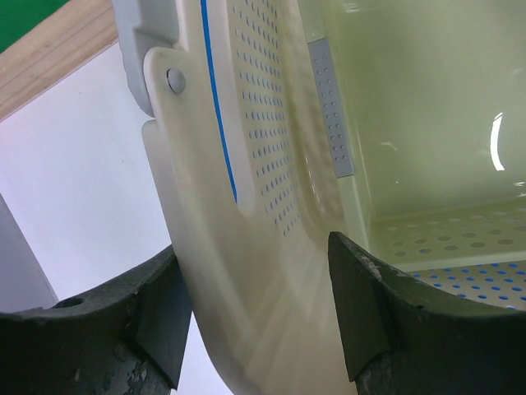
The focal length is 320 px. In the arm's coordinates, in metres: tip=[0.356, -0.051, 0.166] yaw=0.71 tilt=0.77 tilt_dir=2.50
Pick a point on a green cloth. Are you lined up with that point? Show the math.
Green cloth: at (20, 16)
Going straight down, the gripper lands at: (262, 238)
Offset right in the image: about -0.249 m
Offset up in the image: about 0.164 m
Image right, in the arm's axes = (cos(yaw), sin(yaw)) = (cos(0.71), sin(0.71)) = (0.758, 0.652)
Image up, in the arm's axes = (-sin(yaw), cos(yaw)) = (-0.652, 0.758)
Move = offset right * image right + offset up * image up = -0.249 * (0.758, 0.652) + 0.164 * (-0.652, 0.758) = (-0.296, -0.038) m
Goal = tip + move = (0.356, -0.051) + (-0.296, -0.038) = (0.060, -0.089) m
Length of the move = sqrt((-0.296)^2 + (-0.038)^2) = 0.298 m
Lined up (within 0.02 m)? 0.298 >= 0.02, so no
